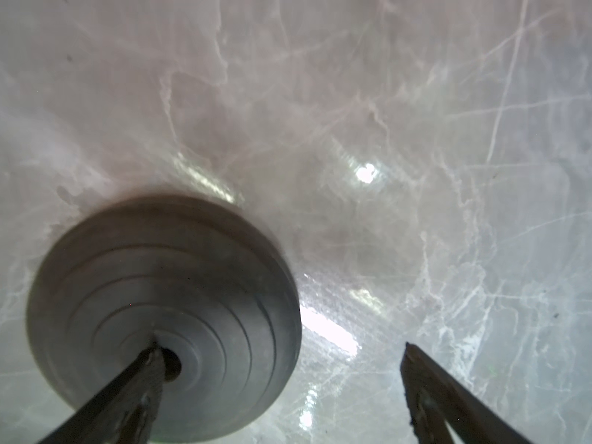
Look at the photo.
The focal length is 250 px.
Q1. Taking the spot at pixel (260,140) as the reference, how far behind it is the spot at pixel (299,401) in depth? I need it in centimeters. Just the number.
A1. 4.3

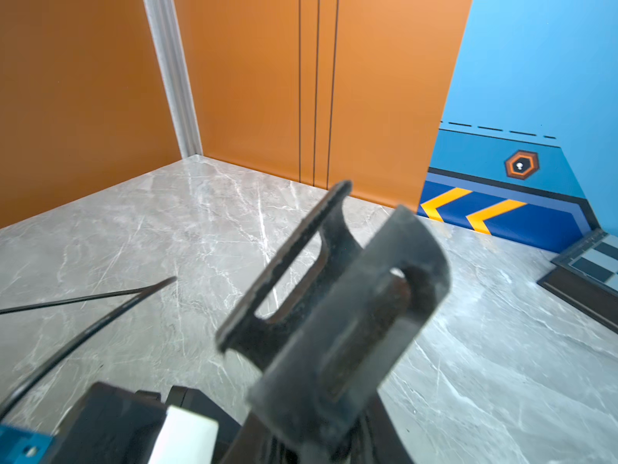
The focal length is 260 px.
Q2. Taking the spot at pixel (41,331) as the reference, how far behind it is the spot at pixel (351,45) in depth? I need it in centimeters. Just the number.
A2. 15.0

